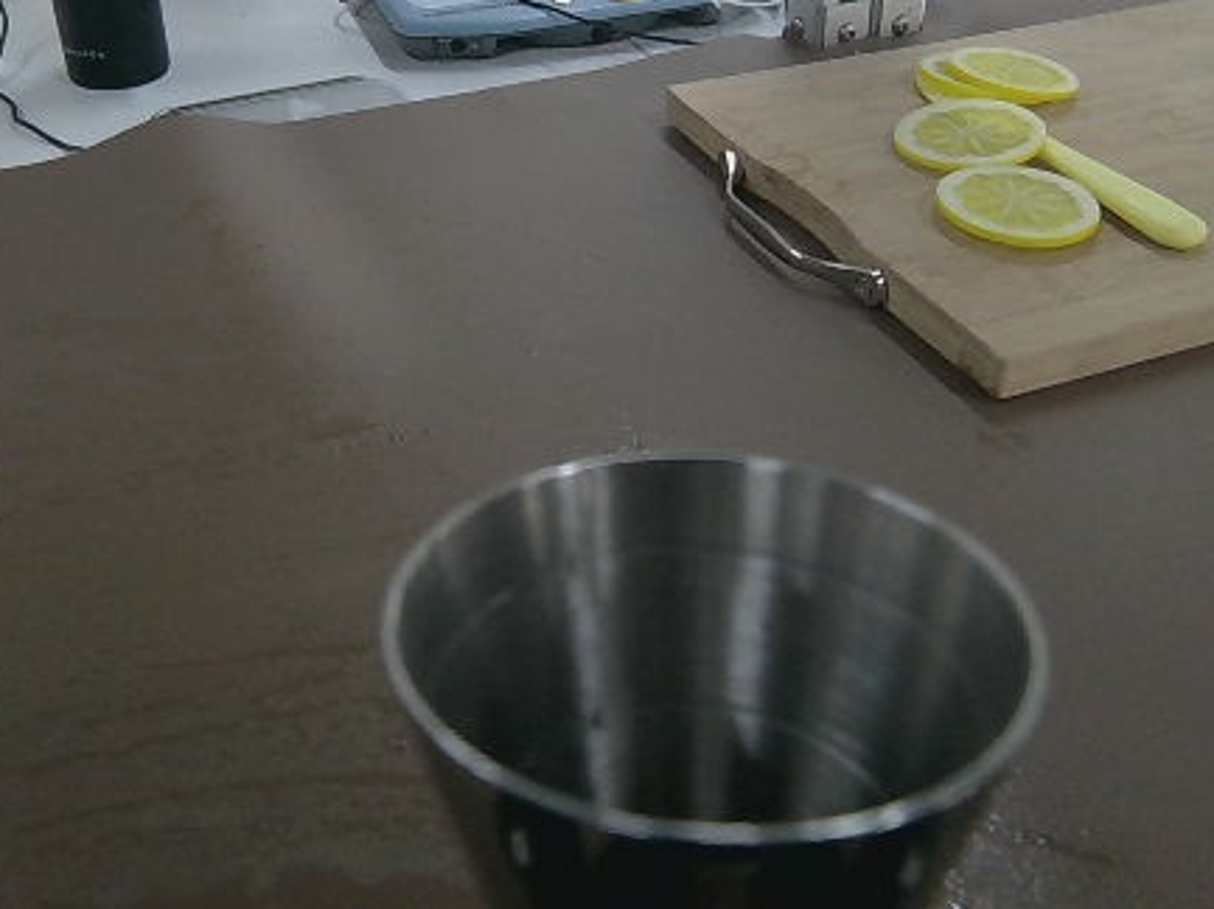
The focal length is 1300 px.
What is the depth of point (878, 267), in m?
0.459
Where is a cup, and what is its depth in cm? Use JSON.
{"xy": [721, 694], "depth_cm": 20.6}
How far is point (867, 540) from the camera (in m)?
0.198
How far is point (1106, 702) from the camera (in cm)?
31.3
